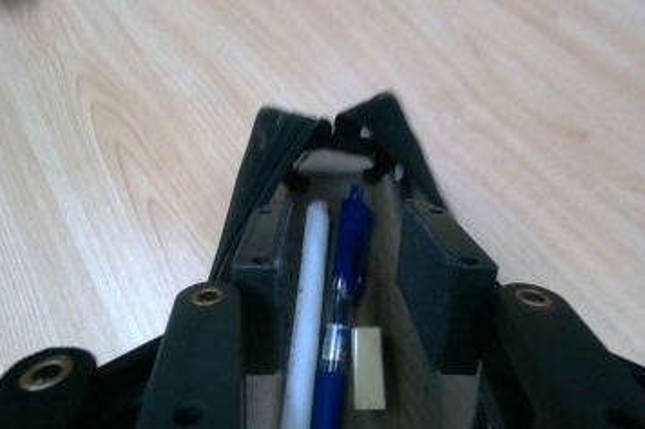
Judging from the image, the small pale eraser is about 0.034 m long.
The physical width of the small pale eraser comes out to 0.013 m.
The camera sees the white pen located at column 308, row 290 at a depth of 0.180 m.
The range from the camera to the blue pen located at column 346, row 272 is 0.186 m.
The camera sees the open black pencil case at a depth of 0.199 m.
